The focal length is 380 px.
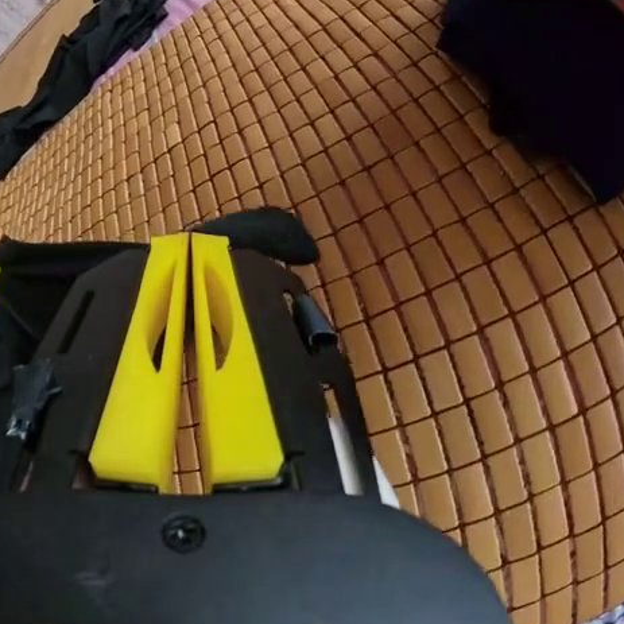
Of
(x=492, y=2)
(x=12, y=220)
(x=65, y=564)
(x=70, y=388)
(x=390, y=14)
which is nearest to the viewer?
(x=65, y=564)

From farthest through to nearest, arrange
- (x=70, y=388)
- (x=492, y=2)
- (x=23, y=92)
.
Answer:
(x=23, y=92) > (x=492, y=2) > (x=70, y=388)

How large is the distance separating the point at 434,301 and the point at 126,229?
1.220 feet

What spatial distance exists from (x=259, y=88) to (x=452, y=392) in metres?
0.384

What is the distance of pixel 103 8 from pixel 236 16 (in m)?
0.383

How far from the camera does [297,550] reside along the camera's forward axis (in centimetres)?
5.1

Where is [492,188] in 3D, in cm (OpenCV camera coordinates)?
(15.4, -9.2, 29.4)

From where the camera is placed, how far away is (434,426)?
277 millimetres

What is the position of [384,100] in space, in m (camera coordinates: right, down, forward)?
(0.084, -0.202, 0.344)

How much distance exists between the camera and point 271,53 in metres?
0.411

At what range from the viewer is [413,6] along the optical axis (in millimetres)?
349

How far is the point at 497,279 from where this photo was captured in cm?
28.1

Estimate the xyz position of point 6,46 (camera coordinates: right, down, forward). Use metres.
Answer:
(-1.357, -1.226, 1.050)

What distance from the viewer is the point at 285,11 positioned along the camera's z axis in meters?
0.421

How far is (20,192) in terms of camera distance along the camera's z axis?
23.44 inches

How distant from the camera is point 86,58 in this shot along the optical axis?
531 mm

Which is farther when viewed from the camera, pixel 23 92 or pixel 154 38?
pixel 23 92

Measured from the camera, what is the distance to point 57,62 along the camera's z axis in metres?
0.572

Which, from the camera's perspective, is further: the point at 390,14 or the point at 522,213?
the point at 390,14

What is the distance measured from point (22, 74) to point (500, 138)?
1.352 meters

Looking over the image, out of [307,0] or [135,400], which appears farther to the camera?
[307,0]

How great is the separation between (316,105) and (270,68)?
0.100m

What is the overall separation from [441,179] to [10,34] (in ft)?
6.438
